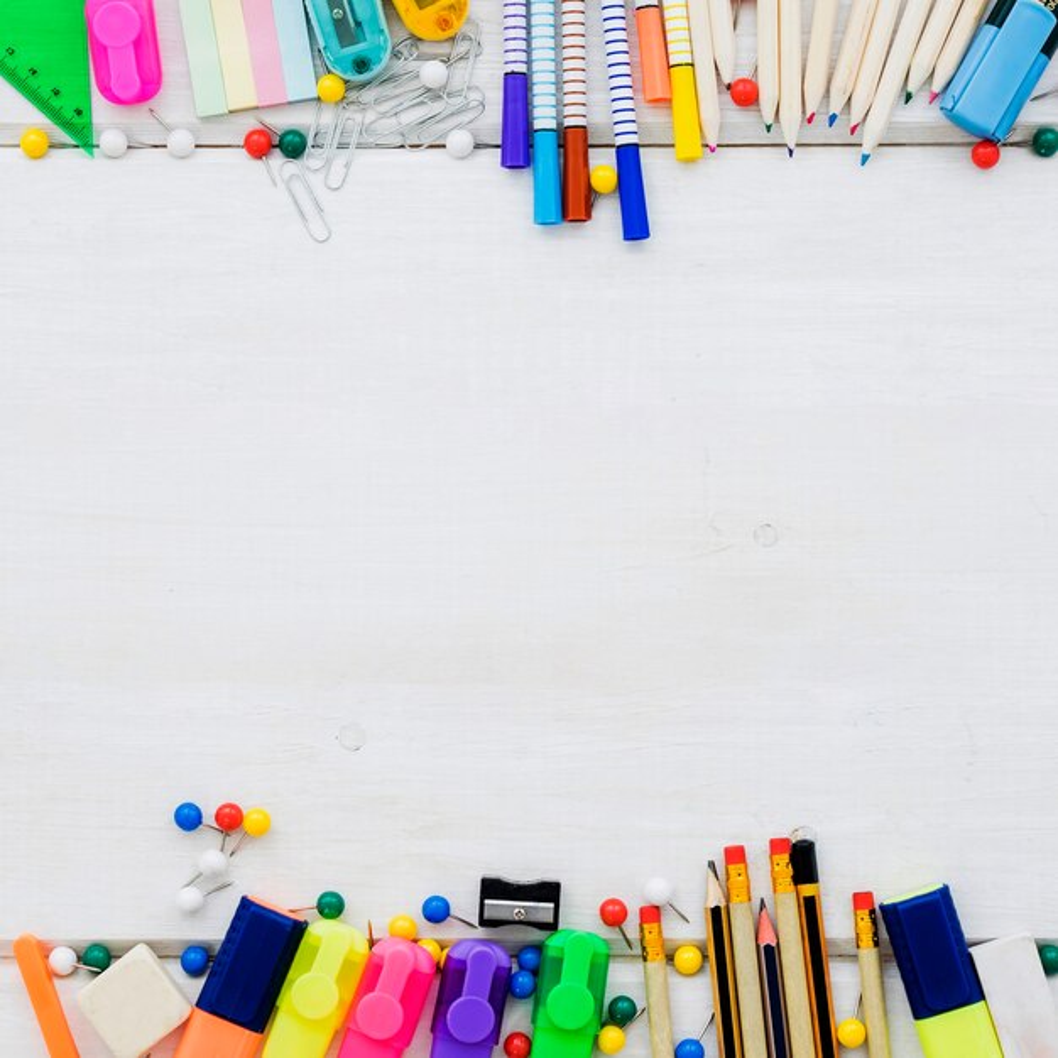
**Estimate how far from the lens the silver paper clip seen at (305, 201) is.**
68.4 cm

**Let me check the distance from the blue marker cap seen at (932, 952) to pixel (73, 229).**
35.3 cm

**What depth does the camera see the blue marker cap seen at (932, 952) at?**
66.4 cm

